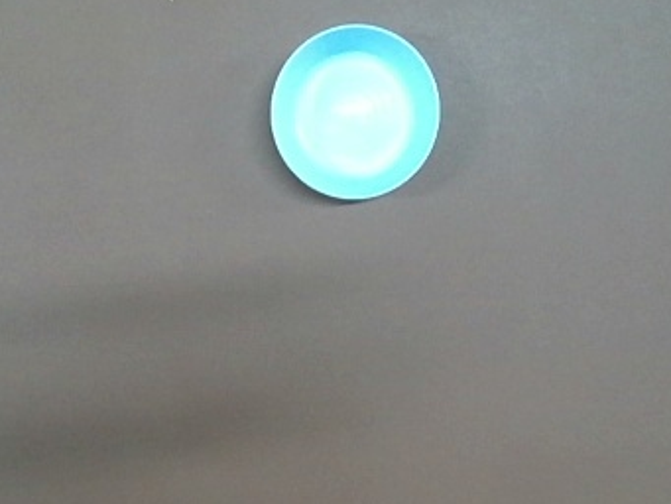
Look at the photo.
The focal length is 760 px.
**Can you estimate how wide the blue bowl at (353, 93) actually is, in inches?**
Around 4.8 inches.

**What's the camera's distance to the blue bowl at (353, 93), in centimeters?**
Around 57.3 centimeters.

